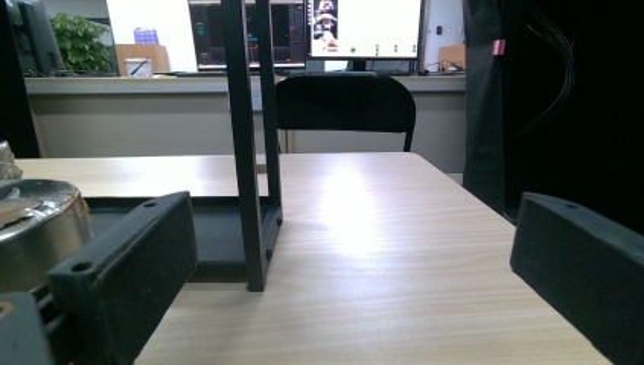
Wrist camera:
1. How far off is the surface at (309, 82) from whoever took this picture in inches?
38.3 inches
2. What's the range from the camera to the surface at (61, 134) in inches?
63.7 inches
3. Work out how far the surface at (452, 239) is from the camera's viewpoint. Answer in inches.
11.4 inches
4. Depth reading at the surface at (472, 28) in inches?
51.5 inches
5. Determine the distance from the surface at (309, 82) to the surface at (61, 134). Answer in inches.
55.2 inches
